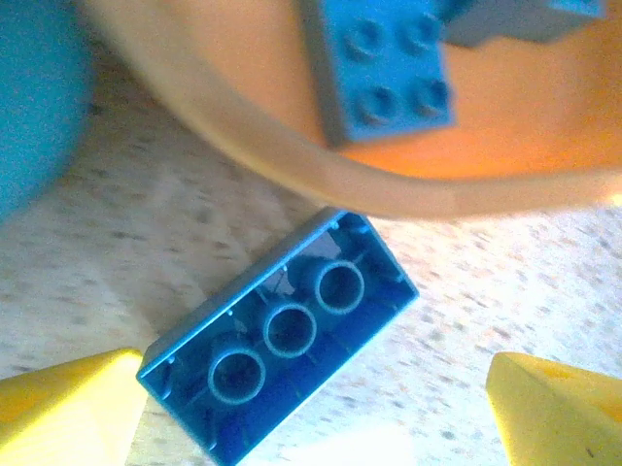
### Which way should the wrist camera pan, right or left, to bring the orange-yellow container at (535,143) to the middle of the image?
right

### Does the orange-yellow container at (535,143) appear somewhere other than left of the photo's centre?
yes

